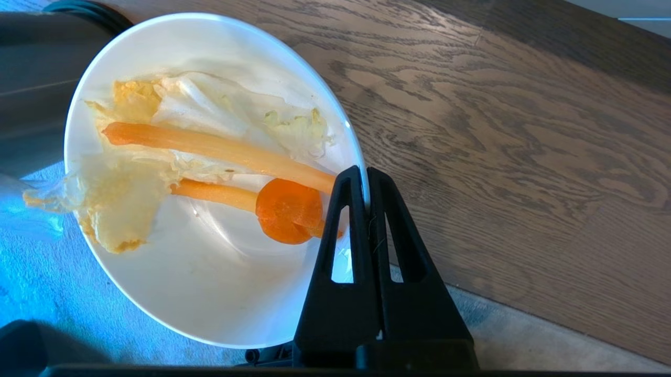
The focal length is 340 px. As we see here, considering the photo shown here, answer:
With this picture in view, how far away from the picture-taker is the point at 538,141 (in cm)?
50.3

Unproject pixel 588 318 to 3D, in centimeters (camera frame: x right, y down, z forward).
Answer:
(48.1, 24.6, 63.0)

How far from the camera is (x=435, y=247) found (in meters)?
0.62

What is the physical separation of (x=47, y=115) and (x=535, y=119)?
2.110ft

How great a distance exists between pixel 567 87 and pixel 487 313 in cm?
43.7

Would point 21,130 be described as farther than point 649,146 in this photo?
No

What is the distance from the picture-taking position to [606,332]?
0.64 m

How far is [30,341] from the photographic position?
0.91 metres

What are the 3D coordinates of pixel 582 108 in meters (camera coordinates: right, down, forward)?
(0.353, -0.115, 0.474)

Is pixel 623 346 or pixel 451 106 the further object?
pixel 623 346

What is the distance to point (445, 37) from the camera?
1.519ft

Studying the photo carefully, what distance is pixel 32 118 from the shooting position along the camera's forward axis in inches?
14.89

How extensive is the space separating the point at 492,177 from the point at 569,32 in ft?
0.72

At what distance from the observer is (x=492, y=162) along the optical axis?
0.53 m

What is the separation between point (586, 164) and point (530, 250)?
171 mm

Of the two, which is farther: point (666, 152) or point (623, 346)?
point (623, 346)

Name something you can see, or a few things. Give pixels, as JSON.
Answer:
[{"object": "dish", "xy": [209, 293]}, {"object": "scraps", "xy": [205, 152]}]

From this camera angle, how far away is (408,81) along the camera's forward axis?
19.53 inches
